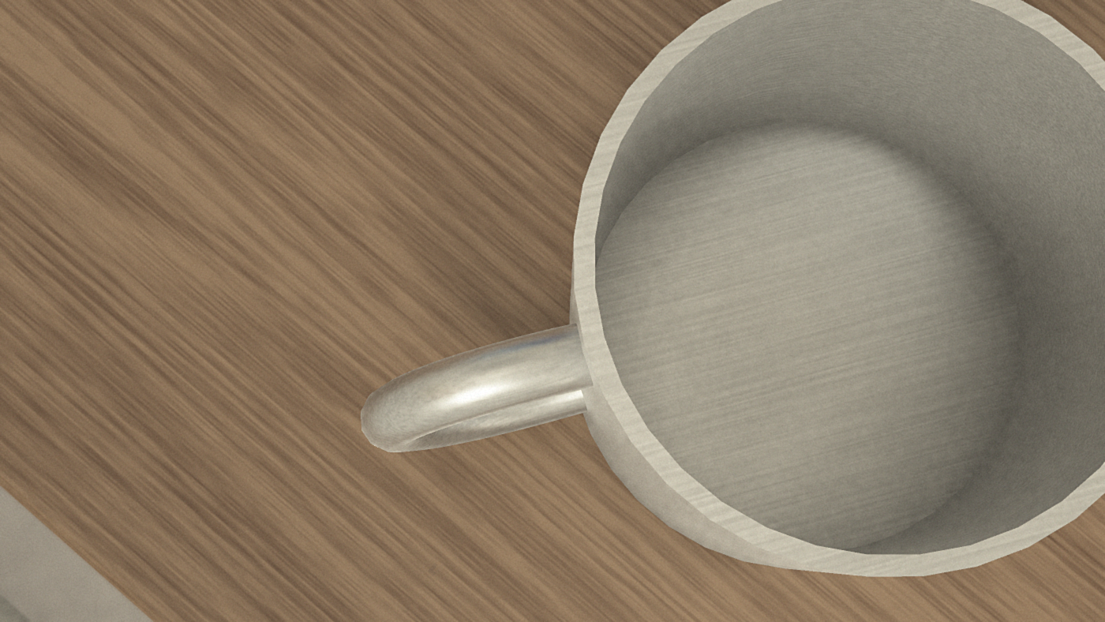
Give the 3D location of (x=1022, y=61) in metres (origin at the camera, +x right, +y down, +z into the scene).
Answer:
(0.072, -0.038, 0.243)

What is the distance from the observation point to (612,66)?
1.031 ft

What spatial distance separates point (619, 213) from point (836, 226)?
0.042m

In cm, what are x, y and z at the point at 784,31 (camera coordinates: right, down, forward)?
(3.6, -4.4, 24.9)

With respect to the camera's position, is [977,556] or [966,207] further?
[966,207]

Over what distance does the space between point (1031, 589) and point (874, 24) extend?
0.116 m

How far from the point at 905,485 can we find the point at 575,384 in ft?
0.297

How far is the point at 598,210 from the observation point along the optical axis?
0.228m

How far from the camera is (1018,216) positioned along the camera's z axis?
11.30 inches

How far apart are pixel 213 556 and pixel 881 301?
135 millimetres

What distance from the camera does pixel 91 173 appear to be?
311mm

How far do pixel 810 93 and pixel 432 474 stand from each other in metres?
0.100

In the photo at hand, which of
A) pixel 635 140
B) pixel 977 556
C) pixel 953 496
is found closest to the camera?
pixel 977 556

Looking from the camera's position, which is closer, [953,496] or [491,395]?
[491,395]

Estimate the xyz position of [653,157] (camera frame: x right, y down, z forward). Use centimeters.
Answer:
(1.8, -2.8, 28.7)

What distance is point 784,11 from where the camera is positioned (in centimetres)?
23.9

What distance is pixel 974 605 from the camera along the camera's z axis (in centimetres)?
29.9

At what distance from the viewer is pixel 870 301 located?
0.995 ft

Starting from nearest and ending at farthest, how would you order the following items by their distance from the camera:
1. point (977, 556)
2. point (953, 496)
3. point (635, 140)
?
point (977, 556) → point (635, 140) → point (953, 496)

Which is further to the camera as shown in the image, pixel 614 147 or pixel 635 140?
pixel 635 140

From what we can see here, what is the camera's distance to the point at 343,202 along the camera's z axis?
310 mm

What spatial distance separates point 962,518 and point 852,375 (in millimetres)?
44

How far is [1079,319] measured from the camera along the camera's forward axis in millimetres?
267
